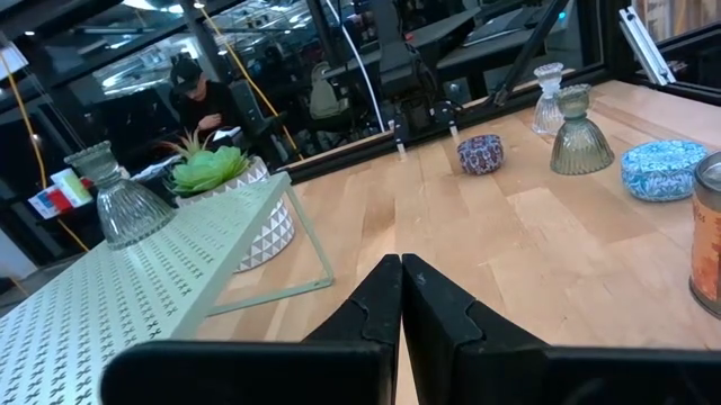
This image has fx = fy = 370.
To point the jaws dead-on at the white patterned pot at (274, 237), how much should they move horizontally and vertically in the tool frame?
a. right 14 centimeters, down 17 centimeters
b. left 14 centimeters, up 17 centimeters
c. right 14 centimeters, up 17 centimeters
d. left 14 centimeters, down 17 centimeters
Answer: d
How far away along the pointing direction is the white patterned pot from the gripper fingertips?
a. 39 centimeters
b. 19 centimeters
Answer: a
